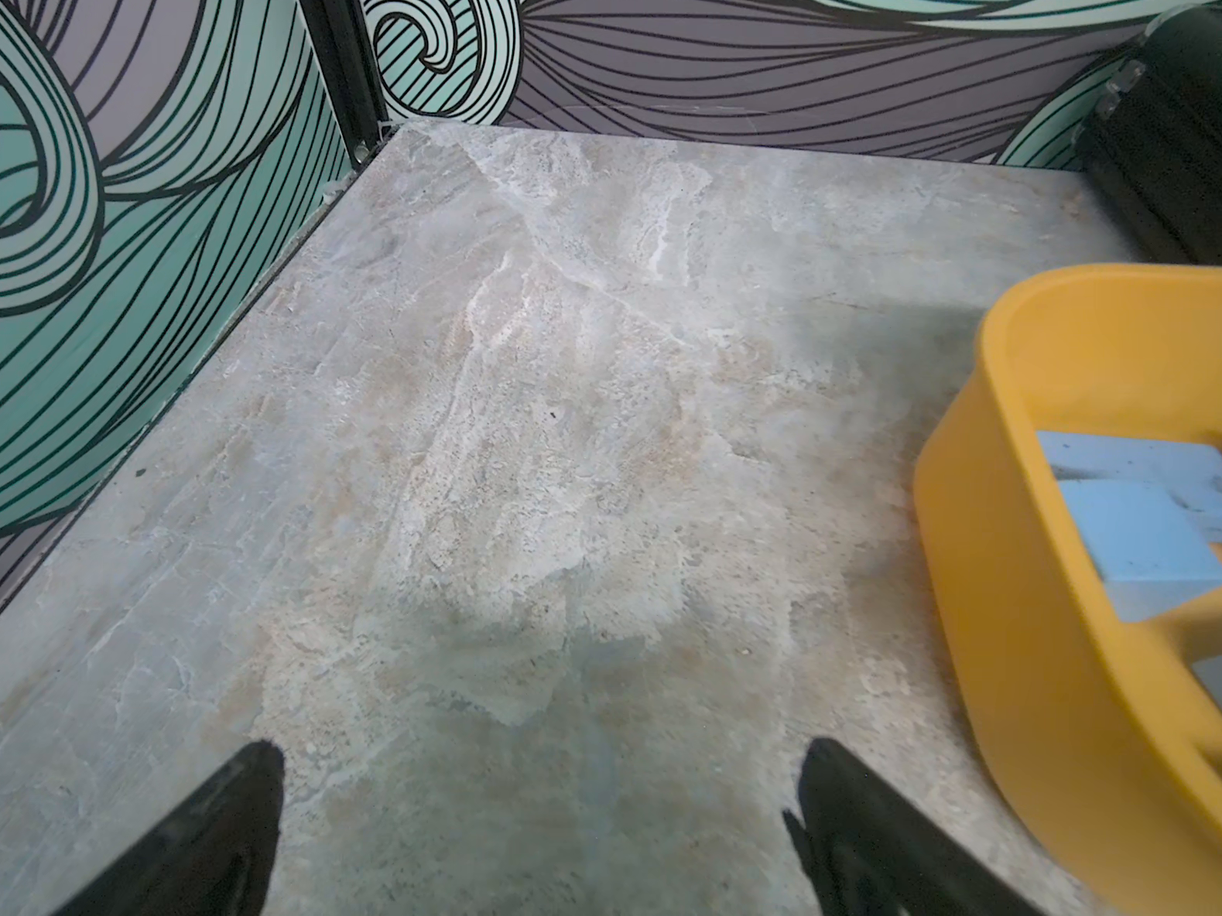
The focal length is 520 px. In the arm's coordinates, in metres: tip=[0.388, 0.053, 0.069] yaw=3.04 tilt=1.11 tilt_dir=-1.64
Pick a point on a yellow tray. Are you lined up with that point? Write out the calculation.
Yellow tray: pixel (1118, 350)
Spot straight below the gripper: (554, 797)
Gap right in the picture ≈ 0.186 m
Gap up in the picture ≈ 0.110 m
Picture right, in the arm's axes = (cos(yaw), sin(yaw)) = (cos(3.04), sin(3.04)) = (-0.995, 0.101)
Picture up, in the arm's axes = (-sin(yaw), cos(yaw)) = (-0.101, -0.995)
Move = gap right × picture right + gap up × picture up = 0.186 × (-0.995, 0.101) + 0.110 × (-0.101, -0.995) = (-0.196, -0.091) m
New position = tip + move = (0.388, 0.053) + (-0.196, -0.091) = (0.192, -0.038) m
Length of the move = √((-0.196)² + (-0.091)²) = 0.216 m
Lined up (within 0.02 m)? 0.216 ≥ 0.02, so no
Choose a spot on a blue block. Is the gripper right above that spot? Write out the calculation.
Blue block: pixel (1155, 559)
Spot straight below the gripper: (554, 797)
Gap right in the picture ≈ 0.165 m
Gap up in the picture ≈ 0.048 m
Picture right, in the arm's axes = (cos(yaw), sin(yaw)) = (cos(3.04), sin(3.04)) = (-0.995, 0.101)
Picture up, in the arm's axes = (-sin(yaw), cos(yaw)) = (-0.101, -0.995)
Move = gap right × picture right + gap up × picture up = 0.165 × (-0.995, 0.101) + 0.048 × (-0.101, -0.995) = (-0.169, -0.031) m
New position = tip + move = (0.388, 0.053) + (-0.169, -0.031) = (0.219, 0.022) m
Length of the move = √((-0.169)² + (-0.031)²) = 0.172 m
Lined up (within 0.02 m)? 0.172 ≥ 0.02, so no
